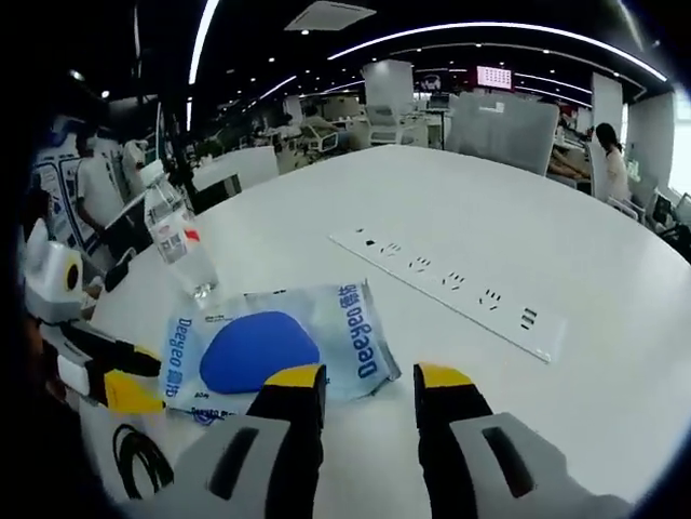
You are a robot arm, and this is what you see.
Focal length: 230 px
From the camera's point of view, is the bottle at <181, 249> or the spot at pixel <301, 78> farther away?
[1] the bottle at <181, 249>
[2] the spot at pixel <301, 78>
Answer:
[2] the spot at pixel <301, 78>
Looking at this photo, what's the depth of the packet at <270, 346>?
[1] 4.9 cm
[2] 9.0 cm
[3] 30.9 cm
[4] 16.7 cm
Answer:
[4] 16.7 cm
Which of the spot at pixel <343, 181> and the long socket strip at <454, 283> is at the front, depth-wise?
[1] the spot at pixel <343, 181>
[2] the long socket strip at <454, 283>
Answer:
[2] the long socket strip at <454, 283>
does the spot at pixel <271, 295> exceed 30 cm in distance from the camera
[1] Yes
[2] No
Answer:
[2] No
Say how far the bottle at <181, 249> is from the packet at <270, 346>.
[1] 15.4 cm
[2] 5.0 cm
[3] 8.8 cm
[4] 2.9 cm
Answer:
[1] 15.4 cm
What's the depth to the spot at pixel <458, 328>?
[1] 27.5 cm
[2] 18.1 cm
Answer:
[2] 18.1 cm
